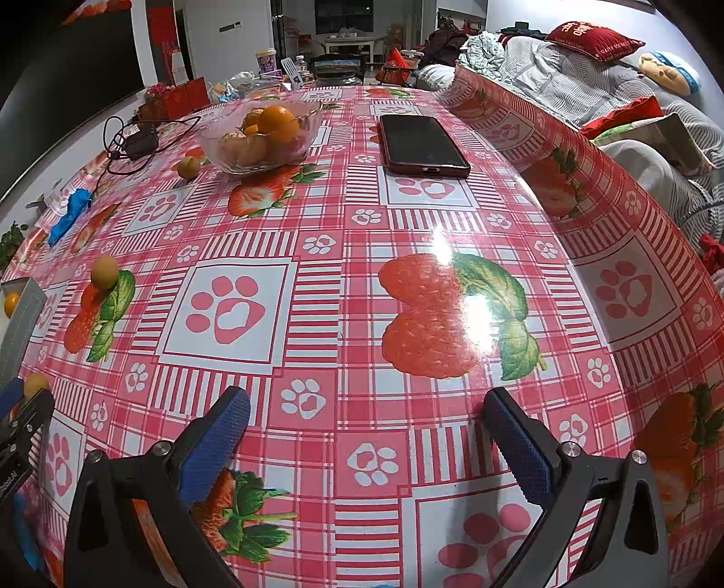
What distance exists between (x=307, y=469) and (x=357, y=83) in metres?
0.905

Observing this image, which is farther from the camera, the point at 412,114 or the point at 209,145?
the point at 412,114

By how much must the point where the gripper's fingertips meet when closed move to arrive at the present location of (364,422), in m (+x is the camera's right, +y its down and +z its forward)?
(-0.001, 0.010, -0.021)

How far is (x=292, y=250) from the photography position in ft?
0.539

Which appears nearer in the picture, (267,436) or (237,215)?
(267,436)

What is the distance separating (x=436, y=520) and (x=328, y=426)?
0.060 meters

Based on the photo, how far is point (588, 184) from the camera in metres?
0.162

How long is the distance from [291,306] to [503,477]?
13.0cm

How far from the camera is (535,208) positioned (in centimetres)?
19.3

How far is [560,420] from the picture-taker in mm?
101

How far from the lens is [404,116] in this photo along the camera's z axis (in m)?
0.292

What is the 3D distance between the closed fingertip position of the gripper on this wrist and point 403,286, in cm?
5.5

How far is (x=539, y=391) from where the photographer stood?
0.365 ft

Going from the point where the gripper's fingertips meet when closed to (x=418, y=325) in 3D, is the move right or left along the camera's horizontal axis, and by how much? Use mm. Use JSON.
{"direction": "right", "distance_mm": 25}

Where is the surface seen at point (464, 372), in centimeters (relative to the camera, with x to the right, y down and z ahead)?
(4.5, 2.9, 11.9)

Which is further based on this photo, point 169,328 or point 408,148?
point 408,148

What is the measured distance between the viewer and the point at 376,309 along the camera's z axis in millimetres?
139

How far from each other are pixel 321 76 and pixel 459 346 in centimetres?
87.3

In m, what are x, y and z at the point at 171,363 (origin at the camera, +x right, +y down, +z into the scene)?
(-0.101, 0.028, 0.118)

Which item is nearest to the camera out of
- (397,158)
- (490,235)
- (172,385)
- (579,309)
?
(172,385)

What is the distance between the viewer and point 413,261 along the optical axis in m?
0.158

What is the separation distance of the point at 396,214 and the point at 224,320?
0.130 meters

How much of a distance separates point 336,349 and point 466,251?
0.100 metres

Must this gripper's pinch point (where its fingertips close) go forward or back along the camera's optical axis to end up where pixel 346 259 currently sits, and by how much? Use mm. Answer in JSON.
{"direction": "forward", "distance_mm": 29}

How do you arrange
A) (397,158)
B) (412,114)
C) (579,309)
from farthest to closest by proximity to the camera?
(412,114) > (397,158) > (579,309)

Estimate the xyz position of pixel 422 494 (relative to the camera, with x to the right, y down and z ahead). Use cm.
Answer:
(2.2, 7.3, 9.0)

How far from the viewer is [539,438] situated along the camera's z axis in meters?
0.068
